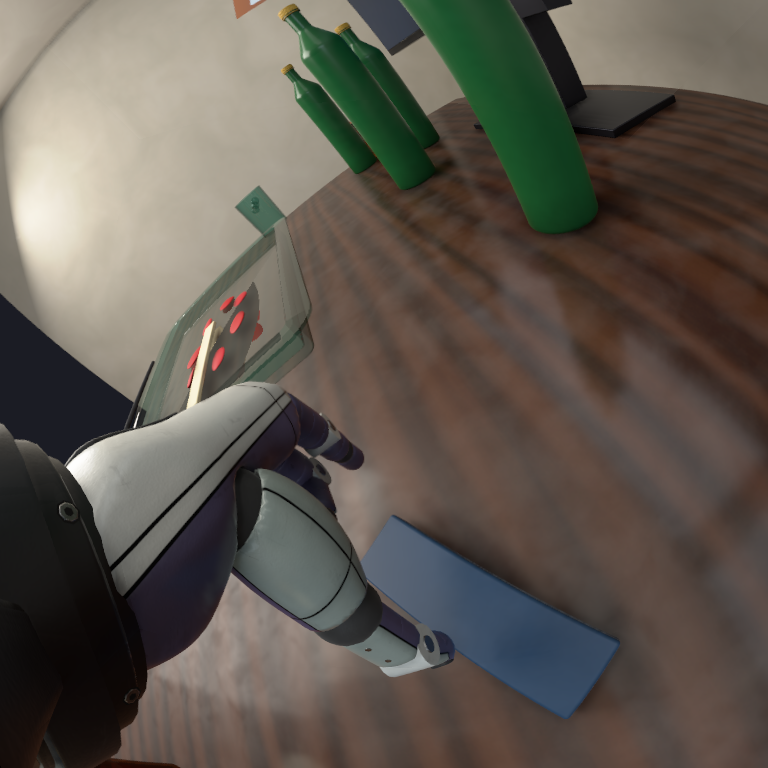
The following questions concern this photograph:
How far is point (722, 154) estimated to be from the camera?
7.88 inches

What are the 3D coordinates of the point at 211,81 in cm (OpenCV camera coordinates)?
(-86.9, -152.4, 122.0)

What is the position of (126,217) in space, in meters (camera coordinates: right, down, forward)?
(-1.405, -0.908, 1.475)

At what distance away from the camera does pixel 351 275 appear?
1.508ft

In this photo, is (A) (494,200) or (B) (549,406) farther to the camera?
(A) (494,200)

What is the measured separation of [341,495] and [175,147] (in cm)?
200.8

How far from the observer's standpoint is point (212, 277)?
1858 mm

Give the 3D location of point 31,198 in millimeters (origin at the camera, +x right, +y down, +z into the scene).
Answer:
(-1995, -1050, 1143)

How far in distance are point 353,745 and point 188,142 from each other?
215.1 centimetres

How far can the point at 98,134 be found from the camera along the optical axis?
1.142 metres

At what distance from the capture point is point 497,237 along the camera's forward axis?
0.326 m

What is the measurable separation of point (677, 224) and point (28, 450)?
36.6 centimetres

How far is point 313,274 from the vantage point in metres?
0.547

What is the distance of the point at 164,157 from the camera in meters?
1.376

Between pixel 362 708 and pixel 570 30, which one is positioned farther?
pixel 570 30

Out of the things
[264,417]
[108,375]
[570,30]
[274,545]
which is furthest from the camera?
[108,375]

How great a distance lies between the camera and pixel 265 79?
1306mm

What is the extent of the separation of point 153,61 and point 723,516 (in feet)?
7.657

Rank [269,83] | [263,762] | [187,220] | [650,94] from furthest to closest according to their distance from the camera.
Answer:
1. [187,220]
2. [269,83]
3. [650,94]
4. [263,762]

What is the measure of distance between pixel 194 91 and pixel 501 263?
77.25 inches

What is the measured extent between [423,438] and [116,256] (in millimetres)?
2175

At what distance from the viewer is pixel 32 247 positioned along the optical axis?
1.297 meters
